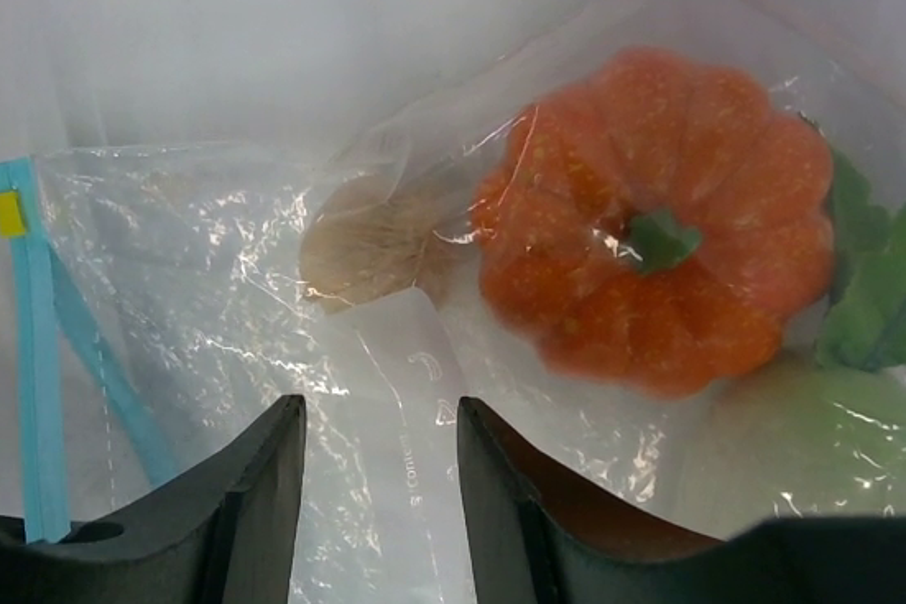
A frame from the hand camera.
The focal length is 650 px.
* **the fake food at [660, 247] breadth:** 7.5cm
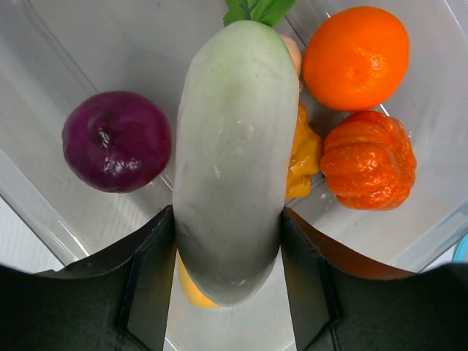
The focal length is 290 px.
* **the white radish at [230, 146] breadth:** 5.1cm
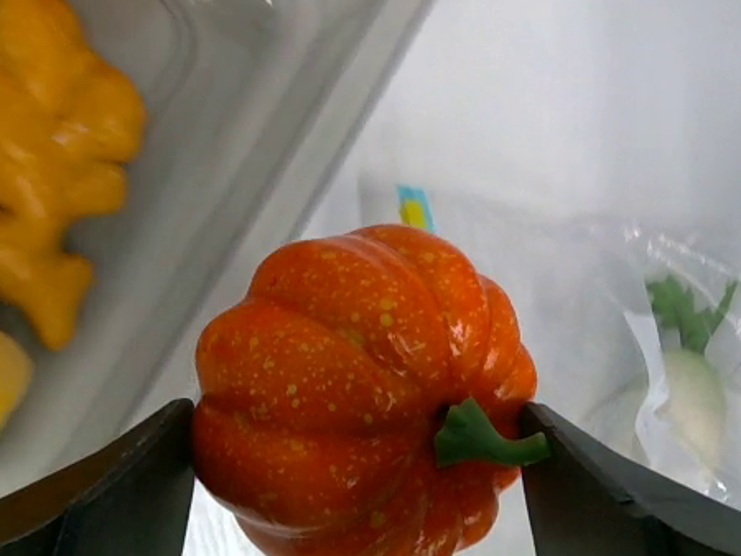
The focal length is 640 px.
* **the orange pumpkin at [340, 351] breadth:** 7.3cm
